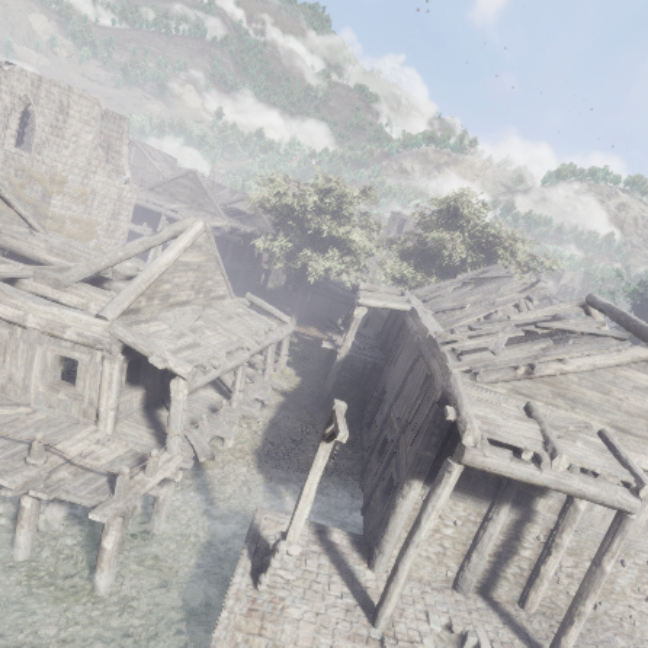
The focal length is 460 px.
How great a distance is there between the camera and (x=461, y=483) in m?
12.1

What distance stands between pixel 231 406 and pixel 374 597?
8.94 metres

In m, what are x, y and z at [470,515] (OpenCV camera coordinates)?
(4.09, 5.35, 12.18)

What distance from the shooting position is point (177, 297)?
16.9m

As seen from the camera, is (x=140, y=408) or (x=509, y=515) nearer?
(x=509, y=515)

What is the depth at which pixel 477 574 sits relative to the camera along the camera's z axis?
1217 cm

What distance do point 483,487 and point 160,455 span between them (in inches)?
356

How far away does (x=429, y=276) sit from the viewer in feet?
104

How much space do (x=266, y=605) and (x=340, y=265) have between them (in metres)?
23.7

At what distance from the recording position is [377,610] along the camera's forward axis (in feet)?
34.0

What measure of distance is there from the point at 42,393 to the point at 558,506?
1488 cm

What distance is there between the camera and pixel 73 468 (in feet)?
39.8

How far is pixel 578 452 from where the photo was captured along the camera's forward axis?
10.3 m

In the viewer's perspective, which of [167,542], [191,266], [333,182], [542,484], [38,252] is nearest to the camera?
[542,484]

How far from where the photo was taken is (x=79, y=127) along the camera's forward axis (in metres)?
29.1

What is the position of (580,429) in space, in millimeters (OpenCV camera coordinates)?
(6677, 2746, 11191)

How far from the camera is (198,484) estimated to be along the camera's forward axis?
15.9 meters

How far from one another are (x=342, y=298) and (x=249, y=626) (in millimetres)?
31830

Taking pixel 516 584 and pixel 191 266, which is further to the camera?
pixel 191 266

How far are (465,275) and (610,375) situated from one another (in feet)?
45.9

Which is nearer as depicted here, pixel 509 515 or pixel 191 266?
pixel 509 515

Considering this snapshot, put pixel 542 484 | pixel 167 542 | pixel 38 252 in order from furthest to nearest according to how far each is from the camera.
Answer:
pixel 38 252 → pixel 167 542 → pixel 542 484

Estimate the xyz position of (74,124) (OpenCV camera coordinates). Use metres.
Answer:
(-13.62, -10.94, 28.82)
